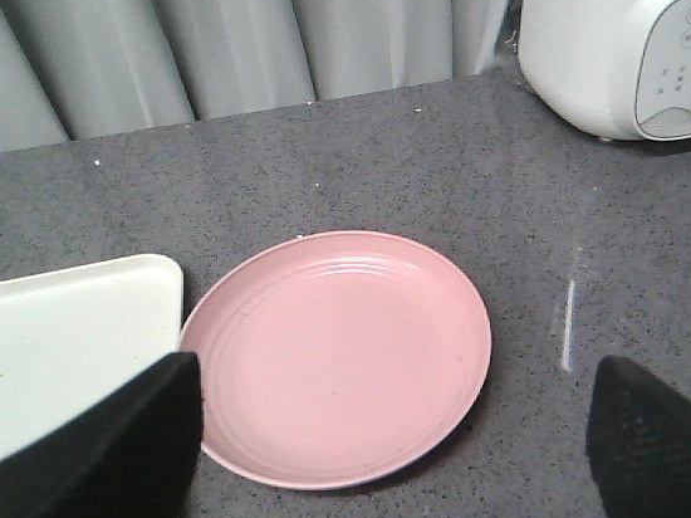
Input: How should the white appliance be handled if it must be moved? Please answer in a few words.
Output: Keep it upright and support it firmly.
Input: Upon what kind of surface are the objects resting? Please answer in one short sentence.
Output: The objects are resting on a dark grey, speckled surface.
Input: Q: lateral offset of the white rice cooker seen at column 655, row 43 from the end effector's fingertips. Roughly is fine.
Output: 20 cm right
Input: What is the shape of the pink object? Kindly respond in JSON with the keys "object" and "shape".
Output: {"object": "pink plate", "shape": "round"}
